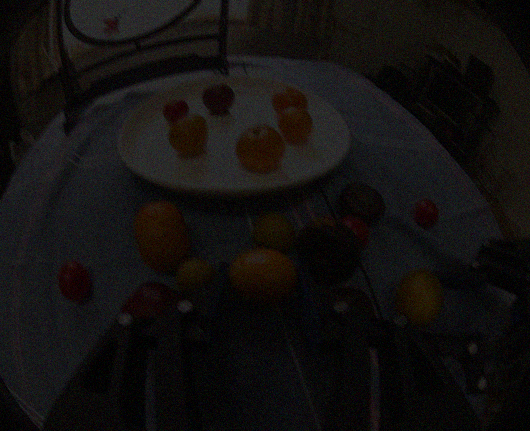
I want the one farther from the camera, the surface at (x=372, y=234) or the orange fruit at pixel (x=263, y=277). The surface at (x=372, y=234) is the more distant one.
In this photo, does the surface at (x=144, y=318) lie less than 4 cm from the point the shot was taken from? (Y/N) N
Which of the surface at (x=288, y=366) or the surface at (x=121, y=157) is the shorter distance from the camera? It looks like the surface at (x=288, y=366) is nearer.
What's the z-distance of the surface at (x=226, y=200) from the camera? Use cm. The camera is 16.5 cm from the surface at (x=226, y=200).
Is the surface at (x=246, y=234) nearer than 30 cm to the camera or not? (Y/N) Y
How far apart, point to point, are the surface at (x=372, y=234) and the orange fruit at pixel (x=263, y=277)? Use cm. 11.2 cm or so.
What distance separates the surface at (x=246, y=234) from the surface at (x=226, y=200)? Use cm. About 3.5 cm.
